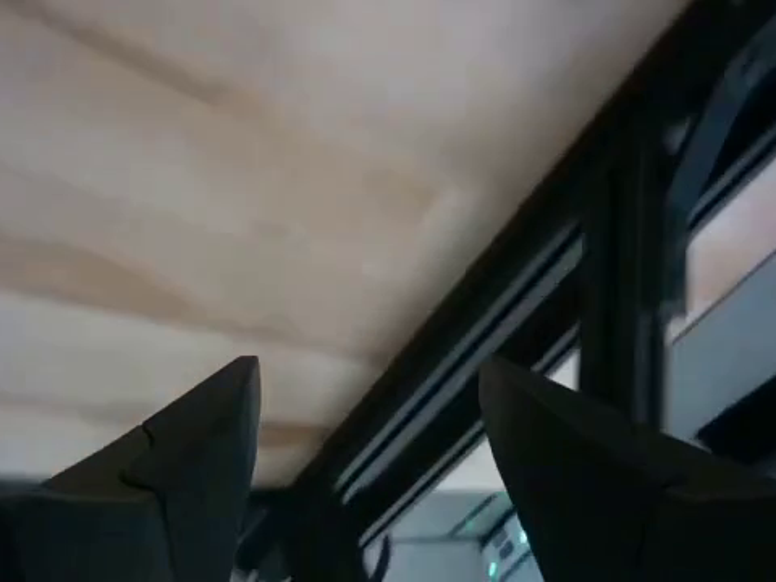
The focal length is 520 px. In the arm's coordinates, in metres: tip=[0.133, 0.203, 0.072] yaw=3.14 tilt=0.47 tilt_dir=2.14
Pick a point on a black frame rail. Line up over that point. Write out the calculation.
Black frame rail: at (498, 325)
Spot straight below the gripper: (297, 176)
Offset right in the image ≈ 0.078 m
Offset up in the image ≈ -0.073 m
Image right, in the arm's axes = (cos(yaw), sin(yaw)) = (cos(3.14), sin(3.14)) = (-1.000, 0.002)
Image up, in the arm's axes = (-sin(yaw), cos(yaw)) = (-0.002, -1.000)
Move = offset right * image right + offset up * image up = 0.078 * (-1.000, 0.002) + (-0.073) * (-0.002, -1.000) = (-0.078, 0.073) m
Target = tip + move = (0.133, 0.203) + (-0.078, 0.073) = (0.055, 0.276) m
Length of the move = sqrt((-0.078)^2 + 0.073^2) = 0.107 m
Lined up already (within 0.02 m)? 0.107 >= 0.02, so no
